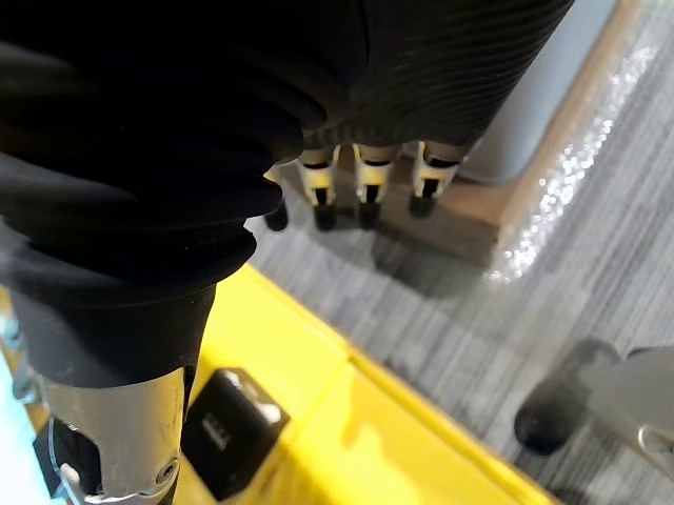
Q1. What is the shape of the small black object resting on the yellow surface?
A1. It is roughly rectangular and box-like.

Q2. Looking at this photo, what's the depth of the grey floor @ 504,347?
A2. around 513 mm

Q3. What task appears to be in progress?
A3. Unclear; no object is visibly being grasped

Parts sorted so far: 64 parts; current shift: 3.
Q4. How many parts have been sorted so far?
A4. 64 parts

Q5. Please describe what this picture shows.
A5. A robotic hand with a black covering and metallic parts is seen close up above a bright yellow surface, with a grey floor and some blurred objects beyond it.

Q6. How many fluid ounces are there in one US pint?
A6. 16 US fluid ounces

